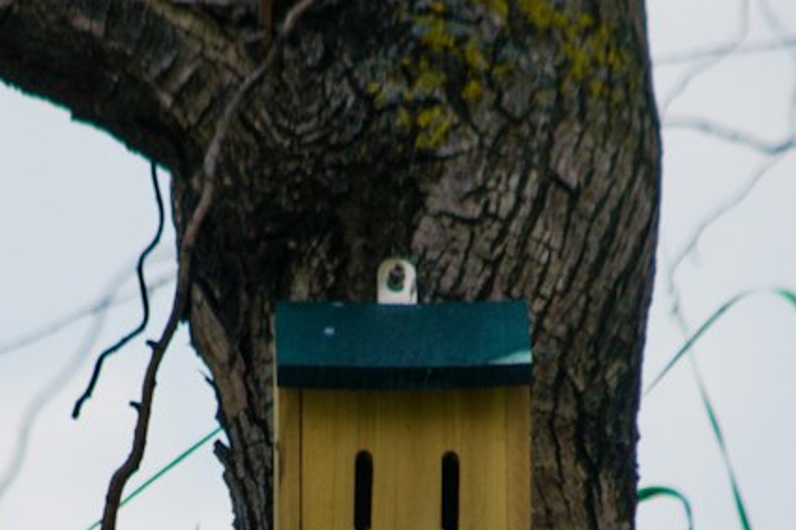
<question>What's the distance to the birdhouse roof @ (x=401, y=345) from the camera position? Tell me briefly.</question>
<answer>It's about 1.5 metres away.</answer>
